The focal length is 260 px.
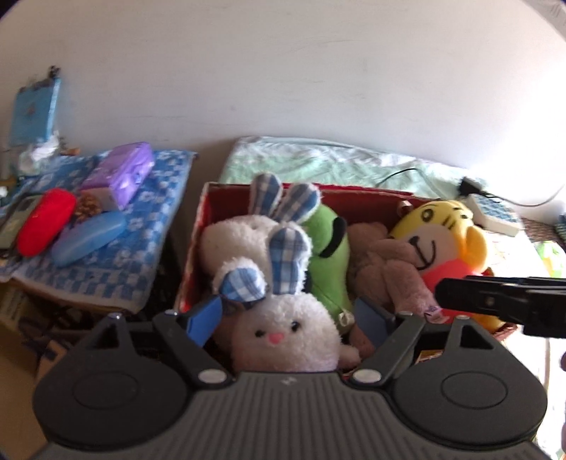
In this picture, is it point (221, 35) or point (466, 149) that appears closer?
point (221, 35)

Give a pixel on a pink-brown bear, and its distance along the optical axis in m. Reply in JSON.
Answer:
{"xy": [386, 269], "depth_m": 0.225}

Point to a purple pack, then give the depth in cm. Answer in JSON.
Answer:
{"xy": [120, 173], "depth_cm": 37.9}

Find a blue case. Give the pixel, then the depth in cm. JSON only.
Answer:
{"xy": [88, 237], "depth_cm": 31.5}

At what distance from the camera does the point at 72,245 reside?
0.298 metres

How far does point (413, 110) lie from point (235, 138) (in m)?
0.457

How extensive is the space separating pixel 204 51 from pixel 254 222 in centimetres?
49.6

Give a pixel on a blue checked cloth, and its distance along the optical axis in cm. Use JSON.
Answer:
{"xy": [142, 212], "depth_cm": 40.1}

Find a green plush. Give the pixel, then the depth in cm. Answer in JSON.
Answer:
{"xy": [327, 258], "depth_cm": 22.0}

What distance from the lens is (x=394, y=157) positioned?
1.987 ft

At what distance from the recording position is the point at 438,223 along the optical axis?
236mm

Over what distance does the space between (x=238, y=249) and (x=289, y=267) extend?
0.038 meters

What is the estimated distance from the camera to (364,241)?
264 mm

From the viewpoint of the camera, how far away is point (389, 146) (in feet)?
2.063

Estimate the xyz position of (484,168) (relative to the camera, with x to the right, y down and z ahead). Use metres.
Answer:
(0.620, -0.217, 0.659)

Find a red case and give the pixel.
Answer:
(46, 226)

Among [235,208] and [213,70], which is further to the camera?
[213,70]

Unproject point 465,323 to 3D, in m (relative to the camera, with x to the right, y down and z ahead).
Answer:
(0.067, 0.034, 0.082)

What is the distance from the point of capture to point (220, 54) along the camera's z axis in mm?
468

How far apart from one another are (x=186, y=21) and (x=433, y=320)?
2.211ft

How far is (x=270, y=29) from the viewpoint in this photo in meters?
0.433

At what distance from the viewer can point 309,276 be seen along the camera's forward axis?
0.678 ft

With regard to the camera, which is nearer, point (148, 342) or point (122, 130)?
point (148, 342)
